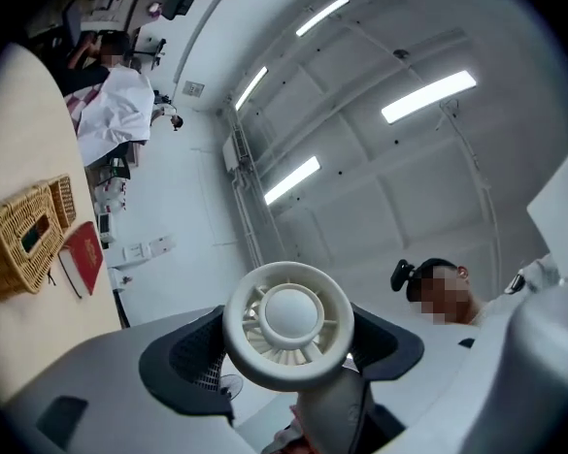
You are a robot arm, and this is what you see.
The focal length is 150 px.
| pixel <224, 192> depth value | 353cm |
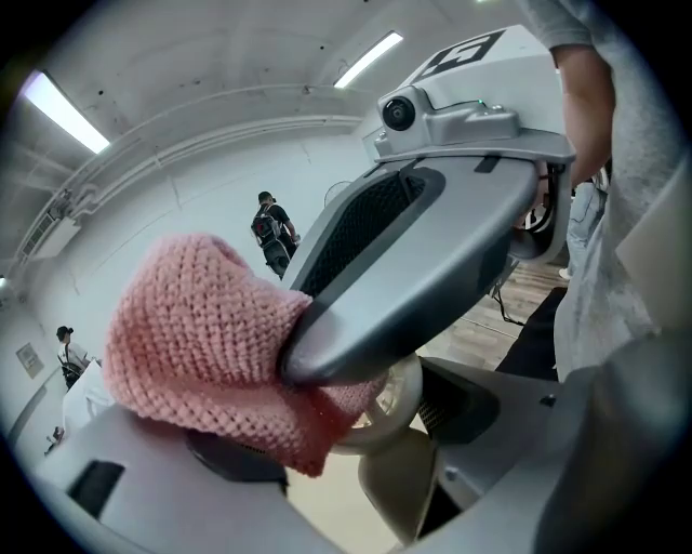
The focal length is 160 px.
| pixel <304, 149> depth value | 266cm |
